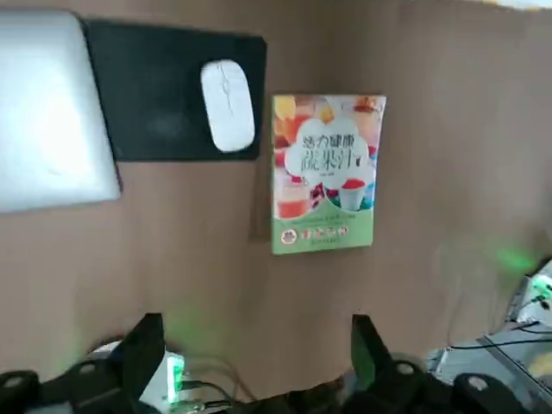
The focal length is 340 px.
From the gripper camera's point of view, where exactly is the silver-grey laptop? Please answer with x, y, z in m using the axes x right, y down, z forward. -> (-0.266, -0.066, 0.400)
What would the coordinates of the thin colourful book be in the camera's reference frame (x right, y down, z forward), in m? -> (0.070, -0.115, 0.494)
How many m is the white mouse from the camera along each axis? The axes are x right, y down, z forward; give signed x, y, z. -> (-0.064, -0.154, 0.412)
